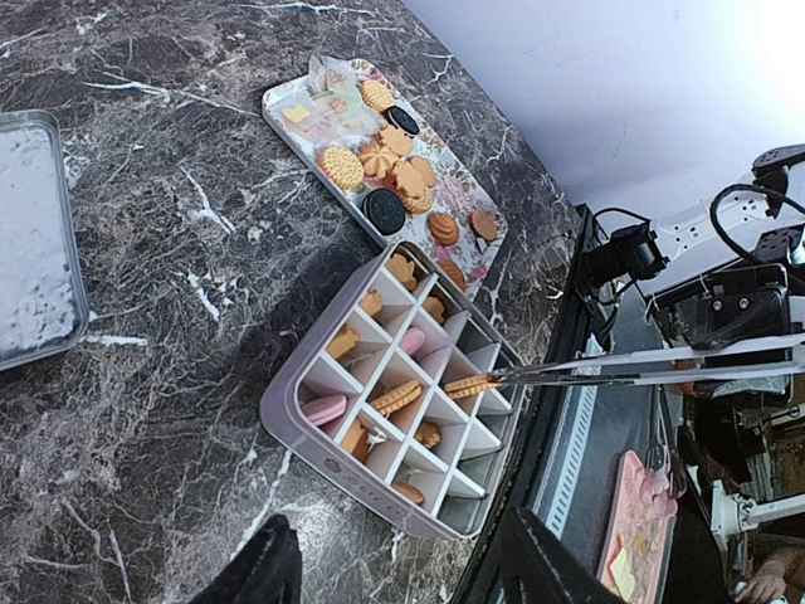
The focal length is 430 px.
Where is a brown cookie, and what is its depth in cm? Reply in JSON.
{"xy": [482, 223], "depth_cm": 52.4}
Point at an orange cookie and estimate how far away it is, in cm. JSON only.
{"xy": [443, 225], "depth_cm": 46.8}
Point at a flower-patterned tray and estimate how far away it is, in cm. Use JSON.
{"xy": [459, 195], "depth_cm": 52.8}
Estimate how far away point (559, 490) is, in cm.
45.0
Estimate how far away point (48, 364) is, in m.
0.20
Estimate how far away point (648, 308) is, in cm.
87.9
